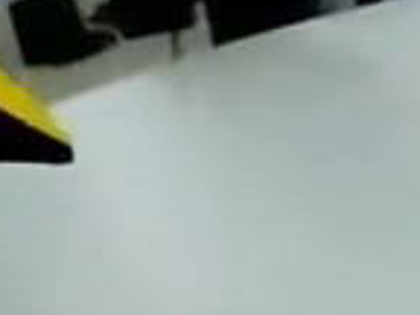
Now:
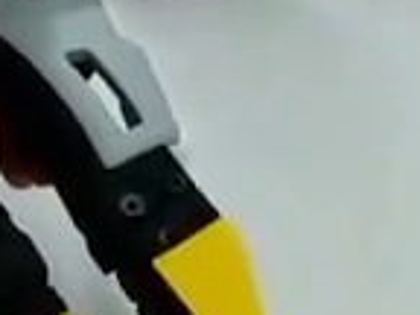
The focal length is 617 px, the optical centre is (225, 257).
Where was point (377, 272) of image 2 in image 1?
out of view
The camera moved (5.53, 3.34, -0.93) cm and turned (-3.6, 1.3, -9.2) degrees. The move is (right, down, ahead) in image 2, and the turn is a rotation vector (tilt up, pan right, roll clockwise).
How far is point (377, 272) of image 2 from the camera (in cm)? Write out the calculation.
In image 1: out of view, so can't triangulate
Depth ~ 20.6 cm
